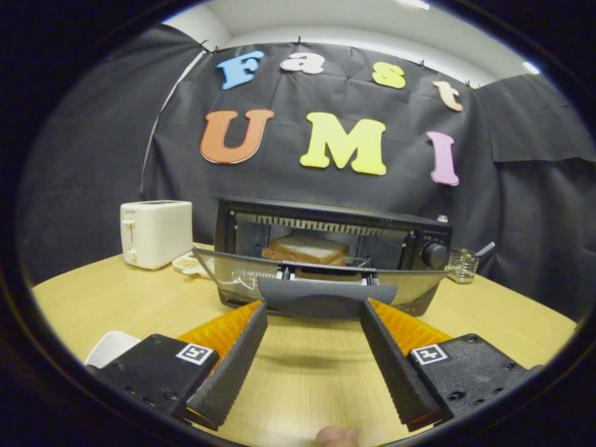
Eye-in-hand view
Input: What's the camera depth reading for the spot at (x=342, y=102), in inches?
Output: 29.3in
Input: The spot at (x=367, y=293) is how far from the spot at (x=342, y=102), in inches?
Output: 37.0in
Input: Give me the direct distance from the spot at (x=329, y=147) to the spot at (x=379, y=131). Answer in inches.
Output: 10.0in
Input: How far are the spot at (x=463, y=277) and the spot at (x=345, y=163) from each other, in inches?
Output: 24.9in
